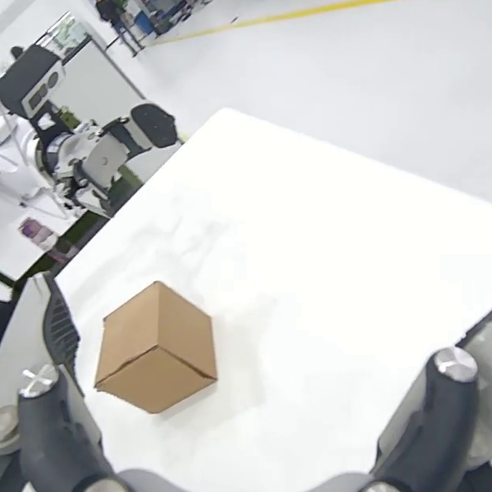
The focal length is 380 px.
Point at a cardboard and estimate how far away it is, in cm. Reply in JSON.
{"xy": [157, 352], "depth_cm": 32.5}
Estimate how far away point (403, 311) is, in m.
0.29
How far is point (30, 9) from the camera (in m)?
4.63
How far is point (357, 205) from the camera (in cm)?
38.9
